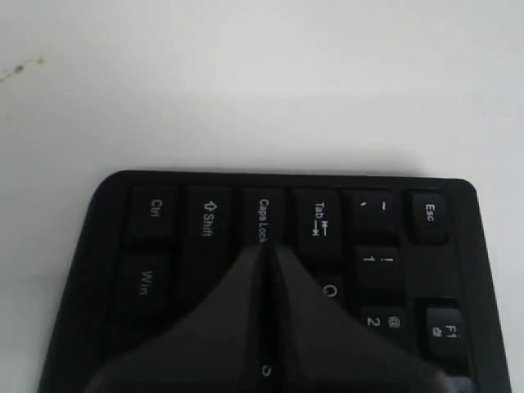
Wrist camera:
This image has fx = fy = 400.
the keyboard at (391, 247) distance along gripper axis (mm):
17
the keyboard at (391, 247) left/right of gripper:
right
